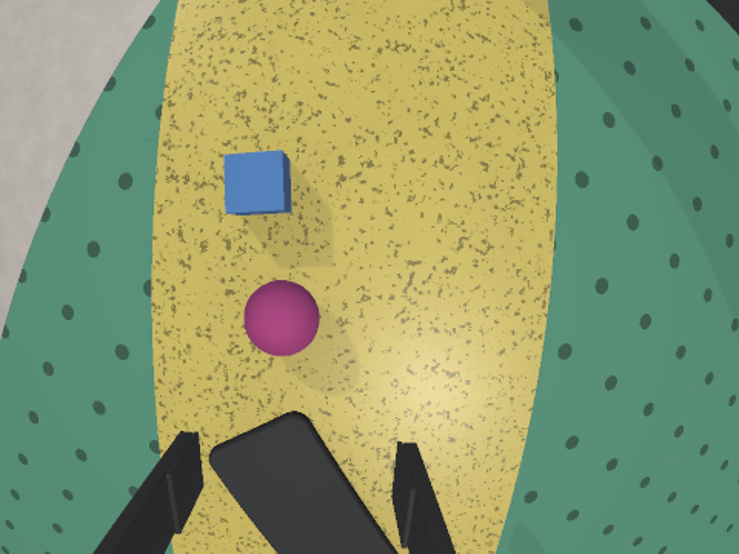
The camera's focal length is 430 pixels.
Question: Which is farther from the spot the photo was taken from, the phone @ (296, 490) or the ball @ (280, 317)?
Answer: the phone

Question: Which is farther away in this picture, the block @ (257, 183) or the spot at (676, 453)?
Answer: the spot at (676, 453)

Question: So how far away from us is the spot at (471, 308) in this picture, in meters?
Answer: 0.246 meters

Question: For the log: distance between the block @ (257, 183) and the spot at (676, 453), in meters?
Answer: 0.364 meters

